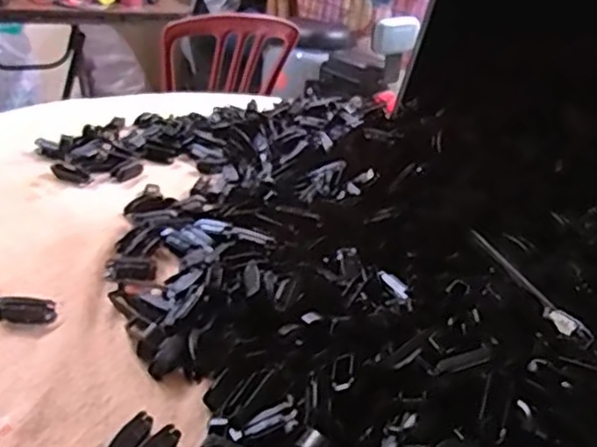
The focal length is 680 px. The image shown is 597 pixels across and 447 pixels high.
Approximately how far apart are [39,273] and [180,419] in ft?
0.756

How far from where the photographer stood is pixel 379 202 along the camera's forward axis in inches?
31.03

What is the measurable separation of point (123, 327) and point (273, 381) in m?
0.162

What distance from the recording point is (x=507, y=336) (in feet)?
1.667

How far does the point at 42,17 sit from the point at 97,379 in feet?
5.725

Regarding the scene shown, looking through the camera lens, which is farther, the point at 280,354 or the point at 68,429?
the point at 280,354

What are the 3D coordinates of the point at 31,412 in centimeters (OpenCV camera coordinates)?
(-19.0, 13.4, 47.8)

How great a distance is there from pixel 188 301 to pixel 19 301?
14.5 centimetres

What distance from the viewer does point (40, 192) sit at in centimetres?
78.3

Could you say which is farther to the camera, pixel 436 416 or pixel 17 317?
pixel 17 317

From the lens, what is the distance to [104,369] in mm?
537

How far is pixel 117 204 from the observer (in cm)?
77.8

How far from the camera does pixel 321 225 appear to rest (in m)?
0.735

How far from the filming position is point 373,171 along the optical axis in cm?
82.4

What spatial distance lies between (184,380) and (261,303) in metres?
0.090

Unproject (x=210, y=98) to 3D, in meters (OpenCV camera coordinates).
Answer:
(-0.153, -0.218, 1.174)

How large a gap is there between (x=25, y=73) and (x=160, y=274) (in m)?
2.309

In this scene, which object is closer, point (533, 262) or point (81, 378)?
point (81, 378)

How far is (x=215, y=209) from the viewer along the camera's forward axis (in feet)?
2.569

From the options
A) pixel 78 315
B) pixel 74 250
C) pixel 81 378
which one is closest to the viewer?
pixel 81 378

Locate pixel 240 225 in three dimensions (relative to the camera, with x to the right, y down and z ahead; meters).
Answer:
(-0.062, 0.002, 0.719)

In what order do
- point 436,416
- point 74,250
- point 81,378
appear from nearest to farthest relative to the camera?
point 436,416 < point 81,378 < point 74,250

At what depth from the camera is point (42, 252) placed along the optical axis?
0.667 m
